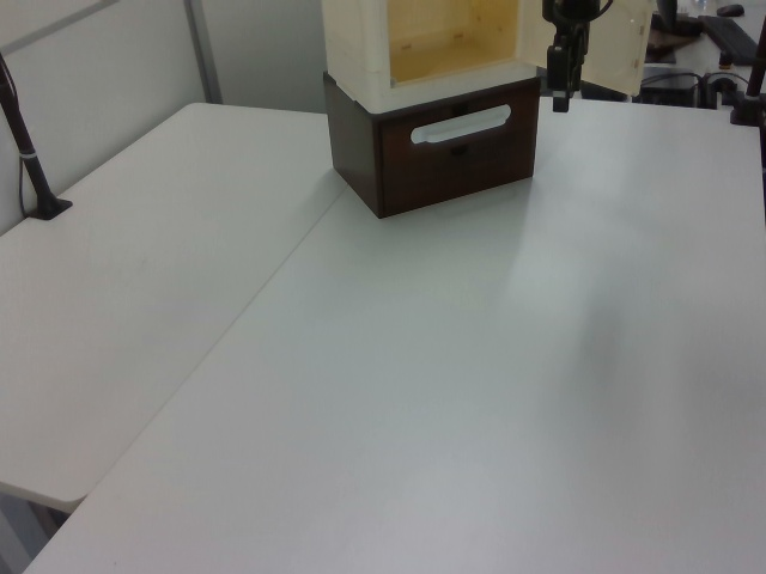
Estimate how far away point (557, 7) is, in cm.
94.3
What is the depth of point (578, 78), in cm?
106.3
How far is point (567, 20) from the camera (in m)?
0.947
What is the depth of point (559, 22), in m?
0.952
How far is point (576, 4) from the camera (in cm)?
93.2
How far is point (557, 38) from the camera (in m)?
0.965
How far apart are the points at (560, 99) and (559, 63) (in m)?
0.064
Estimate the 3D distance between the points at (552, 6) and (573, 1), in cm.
2.9
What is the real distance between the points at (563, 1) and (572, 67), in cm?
8.9
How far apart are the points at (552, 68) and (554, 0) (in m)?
0.084
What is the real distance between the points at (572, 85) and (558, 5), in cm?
15.8
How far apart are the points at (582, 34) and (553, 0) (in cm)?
7.7
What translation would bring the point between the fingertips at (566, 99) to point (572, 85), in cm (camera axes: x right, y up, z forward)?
1.3, 2.6, 1.8
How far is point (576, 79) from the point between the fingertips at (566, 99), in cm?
3.8
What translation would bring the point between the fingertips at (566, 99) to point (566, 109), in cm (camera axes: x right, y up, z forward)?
-0.8, -2.2, -3.3
